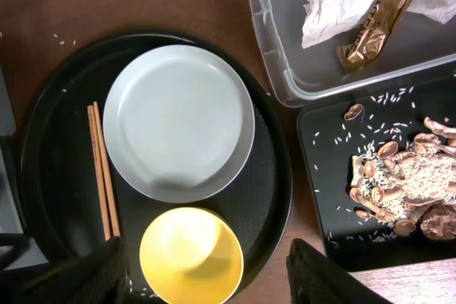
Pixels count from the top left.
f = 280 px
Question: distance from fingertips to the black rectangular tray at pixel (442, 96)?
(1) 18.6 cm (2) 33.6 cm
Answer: 2

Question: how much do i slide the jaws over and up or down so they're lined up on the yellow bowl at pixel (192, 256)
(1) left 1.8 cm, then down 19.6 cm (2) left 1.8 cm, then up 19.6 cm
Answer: 1

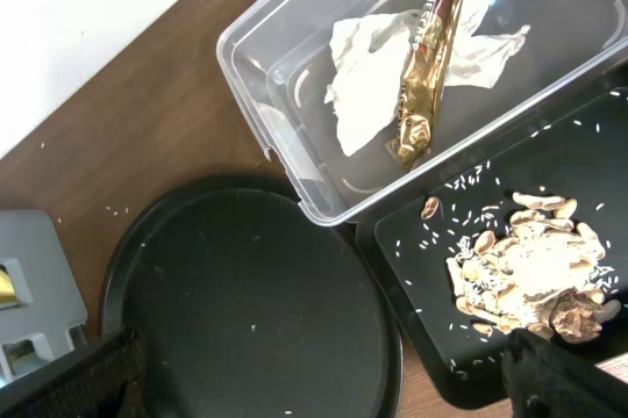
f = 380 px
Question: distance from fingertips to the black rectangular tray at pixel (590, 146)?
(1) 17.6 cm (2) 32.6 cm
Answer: 2

